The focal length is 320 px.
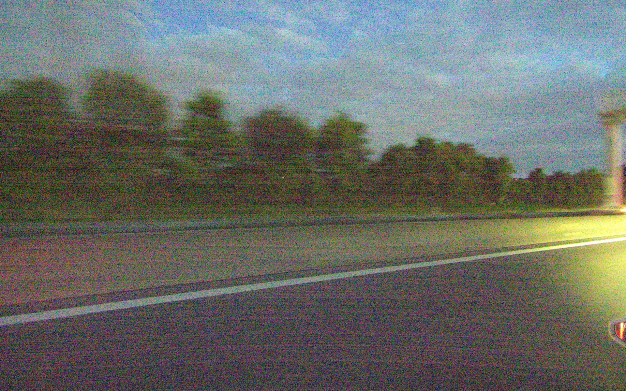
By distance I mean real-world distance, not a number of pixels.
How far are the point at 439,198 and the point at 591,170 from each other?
46091mm

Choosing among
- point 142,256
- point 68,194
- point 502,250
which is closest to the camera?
point 142,256

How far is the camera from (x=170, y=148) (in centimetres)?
2740

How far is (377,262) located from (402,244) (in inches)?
38.6

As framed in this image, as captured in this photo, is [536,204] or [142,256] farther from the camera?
[536,204]

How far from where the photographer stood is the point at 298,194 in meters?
33.0

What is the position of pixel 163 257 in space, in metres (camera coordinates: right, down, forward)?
(-2.40, 0.91, 5.08)

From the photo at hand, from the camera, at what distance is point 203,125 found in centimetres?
2758

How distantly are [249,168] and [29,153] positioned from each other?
55.1ft

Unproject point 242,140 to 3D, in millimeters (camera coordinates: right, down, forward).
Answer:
(-6917, -5179, 30246)

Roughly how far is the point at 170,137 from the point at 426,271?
88.3ft

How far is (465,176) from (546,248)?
43692 millimetres

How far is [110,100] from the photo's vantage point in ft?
18.1

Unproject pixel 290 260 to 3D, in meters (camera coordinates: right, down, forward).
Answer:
(-0.47, 1.16, 6.14)

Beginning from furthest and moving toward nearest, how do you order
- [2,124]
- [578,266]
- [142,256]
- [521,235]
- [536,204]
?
[536,204] → [2,124] → [521,235] → [578,266] → [142,256]

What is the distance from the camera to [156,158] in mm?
26427

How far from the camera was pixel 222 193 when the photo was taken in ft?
96.0

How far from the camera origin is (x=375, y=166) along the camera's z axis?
40133 mm

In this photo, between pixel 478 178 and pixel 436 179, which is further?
pixel 478 178

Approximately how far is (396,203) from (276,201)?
1618 centimetres

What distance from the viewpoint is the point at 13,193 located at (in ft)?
72.2

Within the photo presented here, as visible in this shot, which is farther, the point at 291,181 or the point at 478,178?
the point at 478,178

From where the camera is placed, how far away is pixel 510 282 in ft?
18.3
